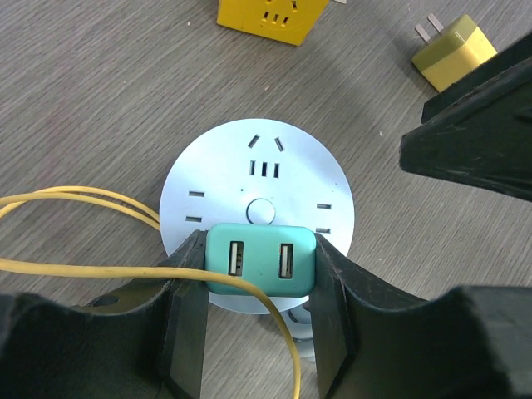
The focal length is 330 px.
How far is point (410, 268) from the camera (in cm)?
23.2
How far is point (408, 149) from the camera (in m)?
0.113
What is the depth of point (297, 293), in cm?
11.6
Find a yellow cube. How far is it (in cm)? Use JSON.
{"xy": [285, 21], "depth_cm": 20.4}
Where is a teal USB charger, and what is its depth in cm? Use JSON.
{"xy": [272, 257], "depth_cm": 11.6}
